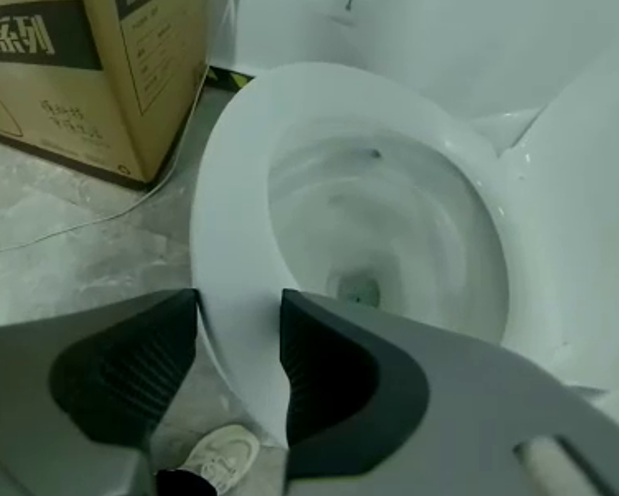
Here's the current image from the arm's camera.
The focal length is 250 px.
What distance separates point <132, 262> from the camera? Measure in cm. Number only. 51.4
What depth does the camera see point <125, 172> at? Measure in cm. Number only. 47.6
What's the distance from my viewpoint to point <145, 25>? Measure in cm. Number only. 23.2
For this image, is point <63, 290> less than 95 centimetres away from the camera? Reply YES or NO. YES
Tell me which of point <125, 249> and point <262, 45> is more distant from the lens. point <262, 45>
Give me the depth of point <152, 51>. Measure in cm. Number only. 28.6
